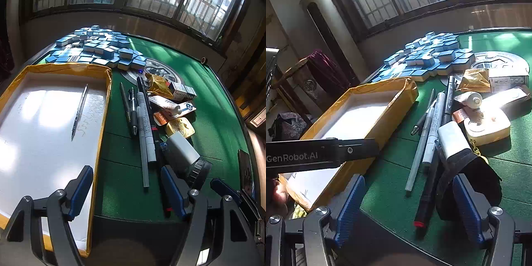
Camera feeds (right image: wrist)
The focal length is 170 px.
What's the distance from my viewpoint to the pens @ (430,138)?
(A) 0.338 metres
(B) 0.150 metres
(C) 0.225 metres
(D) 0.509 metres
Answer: (C) 0.225 metres
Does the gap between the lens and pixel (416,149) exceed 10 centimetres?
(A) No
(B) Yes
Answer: (B) Yes
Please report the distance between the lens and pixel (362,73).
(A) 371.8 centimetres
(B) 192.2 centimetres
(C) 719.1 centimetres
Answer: (B) 192.2 centimetres
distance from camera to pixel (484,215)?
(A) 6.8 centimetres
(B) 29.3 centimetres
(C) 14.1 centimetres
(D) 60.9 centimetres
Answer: (A) 6.8 centimetres
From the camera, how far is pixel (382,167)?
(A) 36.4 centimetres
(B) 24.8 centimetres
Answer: (B) 24.8 centimetres
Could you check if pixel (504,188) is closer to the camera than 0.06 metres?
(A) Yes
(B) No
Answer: (B) No
